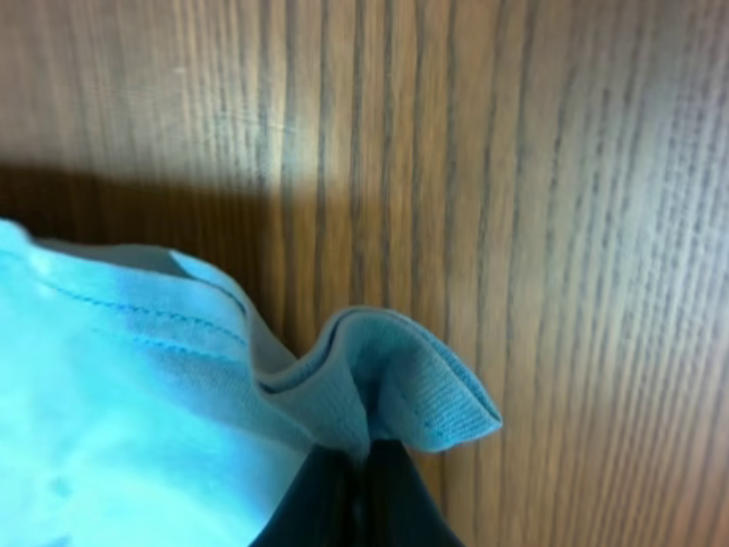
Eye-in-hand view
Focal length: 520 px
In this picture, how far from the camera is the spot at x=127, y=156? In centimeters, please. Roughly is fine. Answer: About 16 cm.
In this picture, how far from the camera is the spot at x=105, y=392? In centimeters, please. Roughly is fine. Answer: About 17 cm.
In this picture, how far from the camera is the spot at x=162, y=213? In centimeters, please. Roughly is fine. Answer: About 16 cm.
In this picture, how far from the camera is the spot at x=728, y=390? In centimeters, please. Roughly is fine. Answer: About 17 cm.
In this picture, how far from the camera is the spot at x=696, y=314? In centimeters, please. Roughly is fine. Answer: About 16 cm.
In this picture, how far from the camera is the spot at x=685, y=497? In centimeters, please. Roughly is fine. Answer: About 19 cm.
